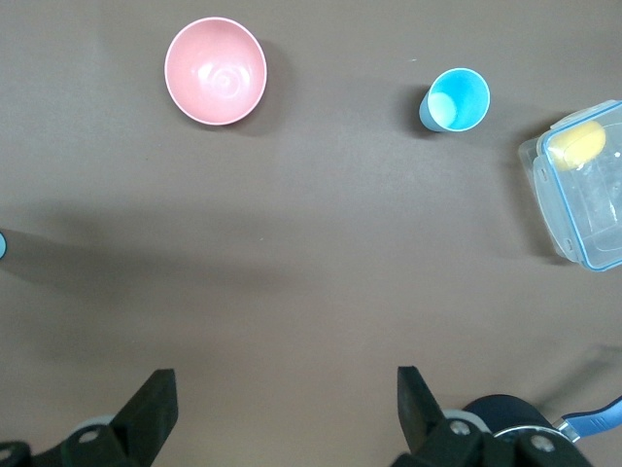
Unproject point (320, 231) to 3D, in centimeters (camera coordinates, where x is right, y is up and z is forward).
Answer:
(1.0, 0.6, 57.5)

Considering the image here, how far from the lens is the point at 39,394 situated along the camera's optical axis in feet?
2.046

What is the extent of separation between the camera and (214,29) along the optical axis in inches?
19.83

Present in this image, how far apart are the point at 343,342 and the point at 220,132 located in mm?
376

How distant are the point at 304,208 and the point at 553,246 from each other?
38.7 cm

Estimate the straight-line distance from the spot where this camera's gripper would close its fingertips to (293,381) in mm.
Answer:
485

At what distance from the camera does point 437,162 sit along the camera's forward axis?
0.558 metres

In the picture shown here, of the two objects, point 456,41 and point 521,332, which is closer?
point 456,41

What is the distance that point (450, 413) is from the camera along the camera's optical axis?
59.1 centimetres

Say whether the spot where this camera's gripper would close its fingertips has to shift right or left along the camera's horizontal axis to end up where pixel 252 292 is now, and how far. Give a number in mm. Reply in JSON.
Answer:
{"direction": "left", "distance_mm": 85}

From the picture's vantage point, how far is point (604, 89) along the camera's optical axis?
21.22 inches

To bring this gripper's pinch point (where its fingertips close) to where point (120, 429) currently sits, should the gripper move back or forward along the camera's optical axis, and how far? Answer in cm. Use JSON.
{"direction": "back", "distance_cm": 5.2}

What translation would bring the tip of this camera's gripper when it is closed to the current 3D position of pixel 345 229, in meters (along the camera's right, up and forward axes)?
(0.060, 0.069, 0.410)

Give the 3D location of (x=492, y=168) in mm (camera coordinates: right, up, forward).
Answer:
(267, 99, 558)

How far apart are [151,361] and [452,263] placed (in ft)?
1.668

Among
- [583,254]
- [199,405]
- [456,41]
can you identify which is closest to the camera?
[583,254]

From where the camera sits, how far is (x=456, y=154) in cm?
55.6

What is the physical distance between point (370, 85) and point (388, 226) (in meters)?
0.208

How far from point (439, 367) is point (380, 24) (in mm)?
529

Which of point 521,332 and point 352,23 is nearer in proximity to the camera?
point 352,23

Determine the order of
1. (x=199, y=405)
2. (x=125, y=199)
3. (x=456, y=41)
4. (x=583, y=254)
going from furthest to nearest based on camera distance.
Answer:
(x=199, y=405)
(x=125, y=199)
(x=456, y=41)
(x=583, y=254)

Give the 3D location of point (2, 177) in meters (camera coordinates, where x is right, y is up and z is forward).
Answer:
(-0.473, 0.087, 0.567)

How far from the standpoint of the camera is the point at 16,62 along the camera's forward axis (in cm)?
54.2

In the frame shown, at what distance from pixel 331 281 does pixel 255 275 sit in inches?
4.72

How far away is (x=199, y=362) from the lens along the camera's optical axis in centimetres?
61.1

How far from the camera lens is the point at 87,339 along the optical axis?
0.608 metres

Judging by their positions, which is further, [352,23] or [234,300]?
[234,300]
